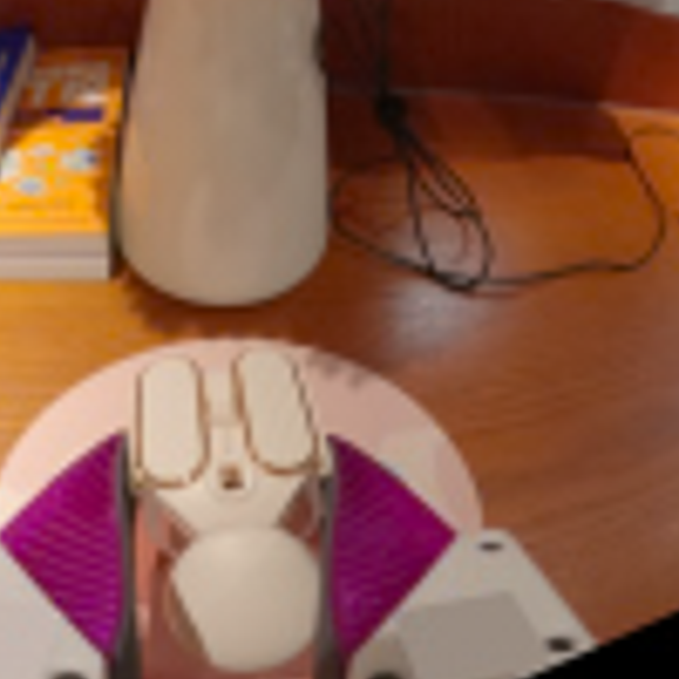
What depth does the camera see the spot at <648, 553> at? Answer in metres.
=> Its depth is about 0.283 m.
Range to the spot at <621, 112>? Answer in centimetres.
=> Close to 56.4 cm.
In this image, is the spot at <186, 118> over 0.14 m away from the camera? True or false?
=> True.
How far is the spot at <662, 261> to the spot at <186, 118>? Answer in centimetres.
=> They're about 38.1 cm apart.
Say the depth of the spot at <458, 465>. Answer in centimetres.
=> Somewhere near 29.7 cm.
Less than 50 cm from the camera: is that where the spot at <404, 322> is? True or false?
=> True.
